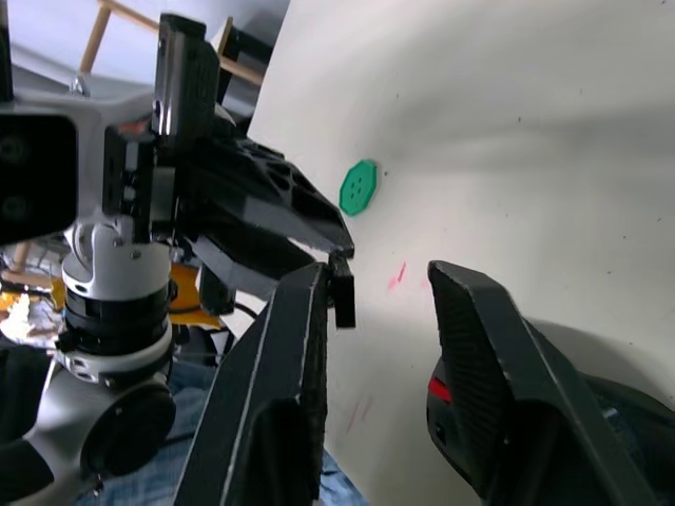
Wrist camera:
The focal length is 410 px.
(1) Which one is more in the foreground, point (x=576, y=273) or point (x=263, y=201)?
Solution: It's point (x=263, y=201).
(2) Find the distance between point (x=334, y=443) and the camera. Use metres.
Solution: Somewhere near 0.269 metres.
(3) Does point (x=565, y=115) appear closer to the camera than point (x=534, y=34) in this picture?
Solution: yes
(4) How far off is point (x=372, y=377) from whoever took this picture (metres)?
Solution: Around 0.256 metres.
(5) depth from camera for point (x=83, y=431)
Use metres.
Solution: Looks like 0.246 metres.
